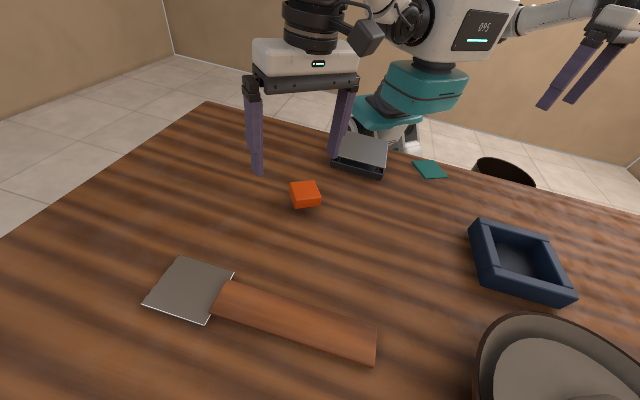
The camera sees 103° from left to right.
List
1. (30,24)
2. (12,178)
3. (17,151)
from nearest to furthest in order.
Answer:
(12,178), (17,151), (30,24)

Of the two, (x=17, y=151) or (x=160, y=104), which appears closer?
(x=17, y=151)

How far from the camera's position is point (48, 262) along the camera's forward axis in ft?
1.141

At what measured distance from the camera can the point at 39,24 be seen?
180.1 centimetres

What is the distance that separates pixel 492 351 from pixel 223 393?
33.1cm

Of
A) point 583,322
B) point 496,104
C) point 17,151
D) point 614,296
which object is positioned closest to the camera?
point 583,322

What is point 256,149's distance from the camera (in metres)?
0.352

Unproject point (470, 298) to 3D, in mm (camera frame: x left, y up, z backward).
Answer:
(-239, -157, -405)

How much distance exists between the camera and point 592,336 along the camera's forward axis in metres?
0.326

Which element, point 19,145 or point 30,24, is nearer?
point 19,145

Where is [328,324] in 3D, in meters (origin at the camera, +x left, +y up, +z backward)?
(-0.011, -0.164, -0.335)

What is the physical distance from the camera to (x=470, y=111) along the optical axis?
2.693 metres

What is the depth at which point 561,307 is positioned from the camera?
1.335 feet

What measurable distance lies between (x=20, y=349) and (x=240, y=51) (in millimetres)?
3228

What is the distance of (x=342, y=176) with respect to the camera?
1.892ft

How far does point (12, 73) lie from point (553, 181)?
4.272m

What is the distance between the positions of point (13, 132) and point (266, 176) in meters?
2.267

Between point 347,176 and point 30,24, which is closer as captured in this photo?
point 347,176

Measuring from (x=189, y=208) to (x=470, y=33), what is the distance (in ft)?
2.738

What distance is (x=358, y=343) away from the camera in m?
0.324

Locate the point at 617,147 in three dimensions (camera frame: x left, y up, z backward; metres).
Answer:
(-3.016, 0.532, -2.577)

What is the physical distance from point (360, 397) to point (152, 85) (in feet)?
9.836

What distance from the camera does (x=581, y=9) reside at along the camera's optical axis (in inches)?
26.30
